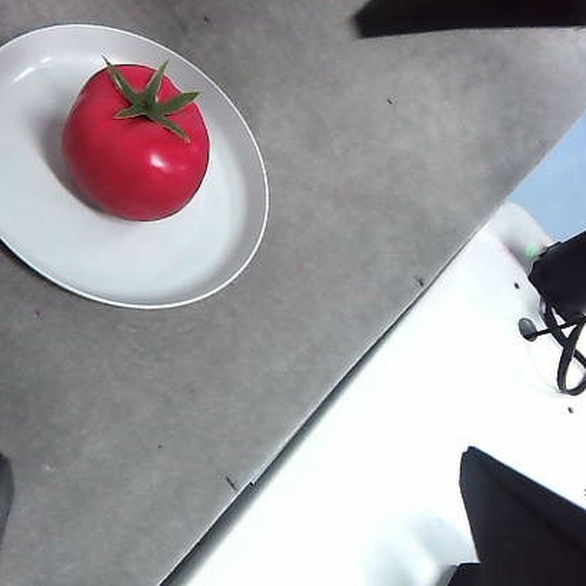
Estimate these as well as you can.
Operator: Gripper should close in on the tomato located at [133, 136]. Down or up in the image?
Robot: up
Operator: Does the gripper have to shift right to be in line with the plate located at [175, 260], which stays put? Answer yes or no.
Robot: no
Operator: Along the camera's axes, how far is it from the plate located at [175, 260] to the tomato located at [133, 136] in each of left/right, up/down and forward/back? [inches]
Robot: left: 0.6 inches, up: 2.3 inches, back: 2.4 inches
